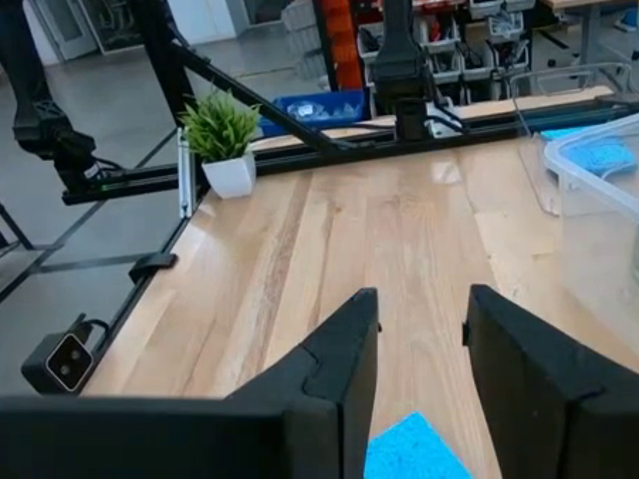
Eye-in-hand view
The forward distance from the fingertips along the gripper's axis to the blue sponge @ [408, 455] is 14.9 cm.
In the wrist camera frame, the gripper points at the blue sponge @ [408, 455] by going down.
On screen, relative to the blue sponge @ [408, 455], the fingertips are higher.
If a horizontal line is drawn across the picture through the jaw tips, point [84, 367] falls below it.
